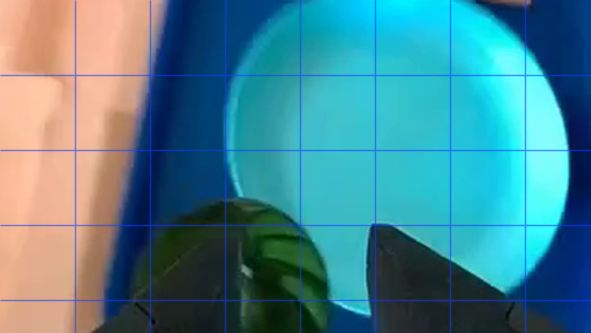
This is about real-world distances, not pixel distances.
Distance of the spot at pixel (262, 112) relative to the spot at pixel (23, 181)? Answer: Approx. 0.181 m
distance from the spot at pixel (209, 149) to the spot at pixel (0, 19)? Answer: Approx. 0.192 m
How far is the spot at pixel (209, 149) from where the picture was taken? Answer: Approx. 0.453 m
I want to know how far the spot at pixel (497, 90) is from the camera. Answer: Approx. 0.488 m
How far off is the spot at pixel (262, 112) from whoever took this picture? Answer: Approx. 0.445 m
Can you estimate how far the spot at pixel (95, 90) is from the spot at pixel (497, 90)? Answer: Approx. 0.315 m
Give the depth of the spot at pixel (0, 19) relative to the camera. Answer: Approx. 0.449 m
